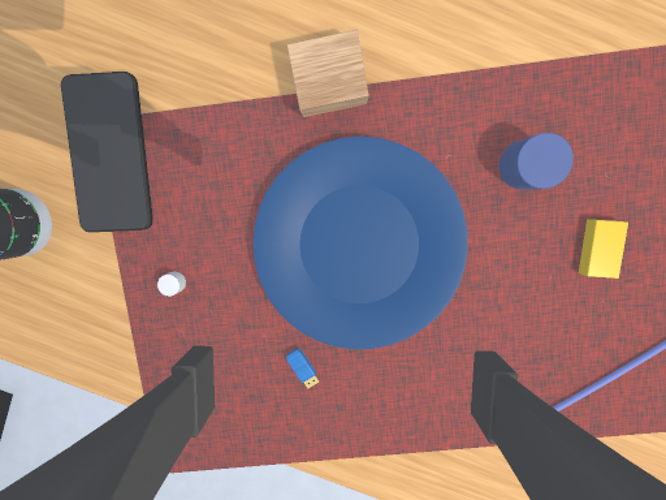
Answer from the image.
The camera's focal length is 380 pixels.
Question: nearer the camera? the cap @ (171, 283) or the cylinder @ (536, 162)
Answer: The cylinder

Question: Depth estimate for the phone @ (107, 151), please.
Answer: About 36.3 cm

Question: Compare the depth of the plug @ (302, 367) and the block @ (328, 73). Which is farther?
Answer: The plug

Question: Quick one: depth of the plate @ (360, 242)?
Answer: About 37.1 cm

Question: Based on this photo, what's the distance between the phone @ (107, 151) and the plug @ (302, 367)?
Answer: About 28.6 cm

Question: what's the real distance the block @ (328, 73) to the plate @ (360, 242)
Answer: About 15.6 cm

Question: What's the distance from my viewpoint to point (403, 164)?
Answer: About 35.2 cm

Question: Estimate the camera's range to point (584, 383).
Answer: About 38.8 cm

